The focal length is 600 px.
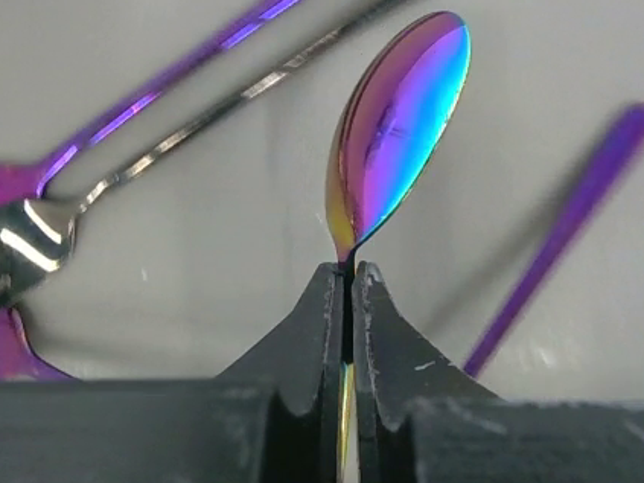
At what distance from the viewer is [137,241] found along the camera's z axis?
0.171 meters

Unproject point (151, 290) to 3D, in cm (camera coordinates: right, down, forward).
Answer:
(-4.9, 1.4, 17.3)

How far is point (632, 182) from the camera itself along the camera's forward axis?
0.173 m

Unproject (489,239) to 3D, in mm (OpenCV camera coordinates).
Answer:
(49, -1, 174)

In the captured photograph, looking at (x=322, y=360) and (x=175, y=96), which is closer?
(x=322, y=360)

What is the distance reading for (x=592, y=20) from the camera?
0.165 metres

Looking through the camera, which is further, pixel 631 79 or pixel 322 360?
pixel 631 79

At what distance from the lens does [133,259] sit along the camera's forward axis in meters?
0.171

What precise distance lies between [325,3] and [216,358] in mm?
106

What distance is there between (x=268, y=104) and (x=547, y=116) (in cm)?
8.1

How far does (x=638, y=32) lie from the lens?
0.546ft

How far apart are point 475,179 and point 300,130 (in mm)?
53

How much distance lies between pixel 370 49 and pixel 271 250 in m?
0.064

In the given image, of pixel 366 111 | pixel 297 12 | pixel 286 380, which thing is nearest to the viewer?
pixel 286 380

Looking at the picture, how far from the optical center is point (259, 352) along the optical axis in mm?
91

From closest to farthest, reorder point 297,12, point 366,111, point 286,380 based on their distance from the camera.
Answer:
1. point 286,380
2. point 366,111
3. point 297,12

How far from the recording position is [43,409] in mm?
35

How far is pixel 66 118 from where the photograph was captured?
16.5 centimetres

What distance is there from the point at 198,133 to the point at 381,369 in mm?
105

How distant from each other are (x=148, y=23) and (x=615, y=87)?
13.6 centimetres

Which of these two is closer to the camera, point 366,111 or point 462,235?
point 366,111

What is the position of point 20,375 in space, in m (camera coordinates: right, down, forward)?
(-0.086, 0.038, 0.175)

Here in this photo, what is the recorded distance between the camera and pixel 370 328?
101 mm
